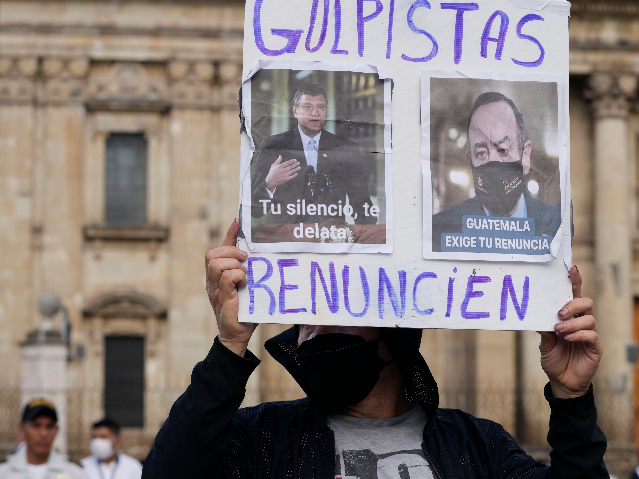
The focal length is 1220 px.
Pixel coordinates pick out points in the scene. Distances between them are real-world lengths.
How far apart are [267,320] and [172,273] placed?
24.7 meters

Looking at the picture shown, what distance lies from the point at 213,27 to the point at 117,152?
366 cm

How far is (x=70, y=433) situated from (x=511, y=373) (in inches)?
394

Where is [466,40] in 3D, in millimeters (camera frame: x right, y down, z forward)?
(436, -590, 3596)

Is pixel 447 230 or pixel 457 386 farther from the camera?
pixel 457 386

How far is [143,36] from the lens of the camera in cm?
2821

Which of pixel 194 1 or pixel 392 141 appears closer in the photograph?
pixel 392 141

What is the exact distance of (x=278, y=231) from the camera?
11.0 feet

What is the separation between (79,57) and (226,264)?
84.4 ft

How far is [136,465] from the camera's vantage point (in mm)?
11411

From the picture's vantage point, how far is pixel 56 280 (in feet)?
90.2

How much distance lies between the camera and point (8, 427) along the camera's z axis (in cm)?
2662

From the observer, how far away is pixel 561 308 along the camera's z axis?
3380 millimetres

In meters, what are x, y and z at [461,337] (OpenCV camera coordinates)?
(3.38, 2.35, 29.05)

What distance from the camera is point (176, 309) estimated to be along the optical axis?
27710 millimetres

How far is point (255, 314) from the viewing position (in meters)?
3.26

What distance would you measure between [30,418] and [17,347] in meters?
18.7

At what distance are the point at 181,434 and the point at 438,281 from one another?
2.72ft

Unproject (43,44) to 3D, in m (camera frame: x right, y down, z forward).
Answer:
(-6.25, -4.44, 27.99)

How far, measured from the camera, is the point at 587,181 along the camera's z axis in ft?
97.0
